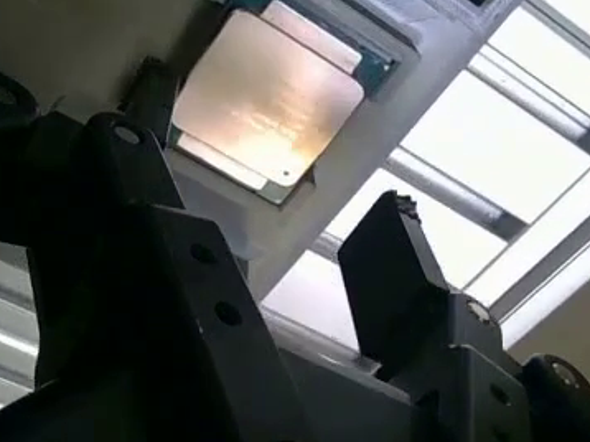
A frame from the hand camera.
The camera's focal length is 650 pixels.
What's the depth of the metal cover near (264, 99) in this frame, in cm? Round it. 17
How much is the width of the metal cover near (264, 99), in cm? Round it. 4
